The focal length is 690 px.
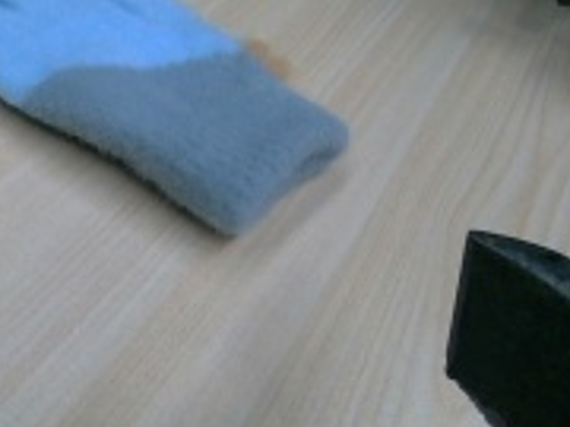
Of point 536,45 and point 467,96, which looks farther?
point 536,45

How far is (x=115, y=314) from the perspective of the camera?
149 millimetres

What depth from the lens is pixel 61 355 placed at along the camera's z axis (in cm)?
13.8

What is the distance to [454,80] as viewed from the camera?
0.834ft

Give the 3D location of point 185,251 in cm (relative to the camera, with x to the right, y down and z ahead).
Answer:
(-2.5, 0.9, 16.7)

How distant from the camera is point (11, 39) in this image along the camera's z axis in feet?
0.595

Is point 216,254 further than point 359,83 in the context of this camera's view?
No

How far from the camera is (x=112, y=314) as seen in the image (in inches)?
5.85

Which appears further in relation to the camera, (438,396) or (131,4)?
(131,4)

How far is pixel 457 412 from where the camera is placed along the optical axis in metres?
0.163

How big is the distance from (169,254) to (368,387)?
0.180 feet

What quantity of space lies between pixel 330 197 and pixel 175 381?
0.074 m

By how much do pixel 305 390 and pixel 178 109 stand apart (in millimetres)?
75

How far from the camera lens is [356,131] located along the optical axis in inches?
8.61

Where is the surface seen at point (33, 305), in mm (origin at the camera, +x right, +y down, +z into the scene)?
(-55, 20, 143)

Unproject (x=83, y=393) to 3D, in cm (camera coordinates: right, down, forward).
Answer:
(-4.1, 3.7, 13.4)

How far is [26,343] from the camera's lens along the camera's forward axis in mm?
137

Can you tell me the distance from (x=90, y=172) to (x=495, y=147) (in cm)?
13.1

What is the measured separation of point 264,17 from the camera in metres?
0.245

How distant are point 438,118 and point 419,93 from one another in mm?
13

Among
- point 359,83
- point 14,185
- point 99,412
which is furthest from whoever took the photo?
point 359,83

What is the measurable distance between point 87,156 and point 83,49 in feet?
0.107

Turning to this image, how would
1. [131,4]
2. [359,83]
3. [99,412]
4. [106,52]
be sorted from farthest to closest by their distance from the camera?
[359,83]
[131,4]
[106,52]
[99,412]
